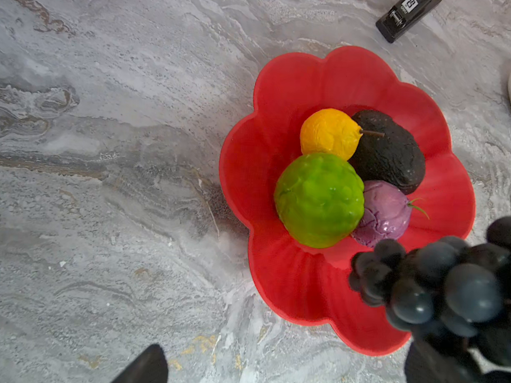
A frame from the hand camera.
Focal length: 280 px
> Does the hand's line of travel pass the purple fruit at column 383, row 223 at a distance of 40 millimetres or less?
No
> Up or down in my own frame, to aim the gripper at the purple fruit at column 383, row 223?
For pointing at the purple fruit at column 383, row 223, the required vertical shift in the gripper frame is down.
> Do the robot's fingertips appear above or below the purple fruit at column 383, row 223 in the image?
In the image, the robot's fingertips are below the purple fruit at column 383, row 223.
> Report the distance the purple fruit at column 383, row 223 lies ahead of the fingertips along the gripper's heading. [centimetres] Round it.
It's 14 centimetres.
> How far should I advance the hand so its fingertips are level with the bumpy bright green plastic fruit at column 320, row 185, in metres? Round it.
Roughly 0.13 metres.
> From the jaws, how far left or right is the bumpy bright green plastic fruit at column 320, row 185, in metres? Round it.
0.03 metres to the right to line up with the bumpy bright green plastic fruit at column 320, row 185.
